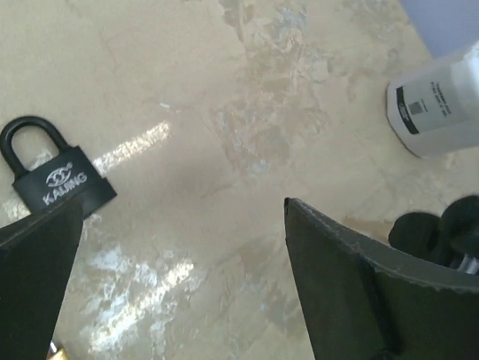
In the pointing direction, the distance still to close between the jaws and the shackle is 100 mm.
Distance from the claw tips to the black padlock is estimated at 125 mm.
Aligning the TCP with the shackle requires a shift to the left.
